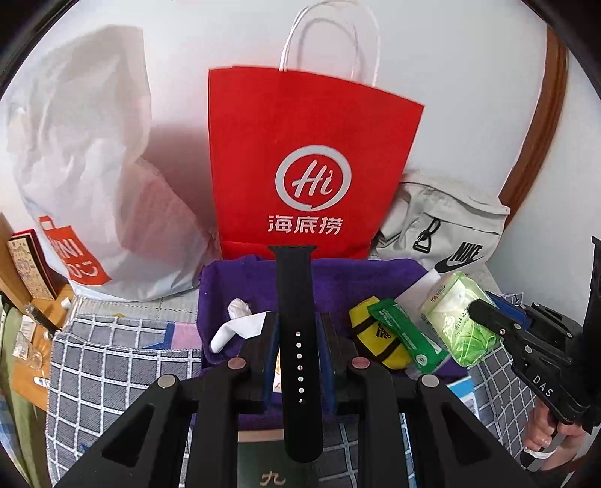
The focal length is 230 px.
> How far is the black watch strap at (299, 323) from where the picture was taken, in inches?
approximately 4.9 inches
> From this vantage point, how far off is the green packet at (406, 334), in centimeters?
approximately 26.3 centimeters
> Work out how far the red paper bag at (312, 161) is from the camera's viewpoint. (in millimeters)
approximately 228 millimeters
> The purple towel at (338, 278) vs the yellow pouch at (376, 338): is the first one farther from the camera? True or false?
true
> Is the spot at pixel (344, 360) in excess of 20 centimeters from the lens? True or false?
false
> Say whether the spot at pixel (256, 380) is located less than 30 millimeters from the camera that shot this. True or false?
false
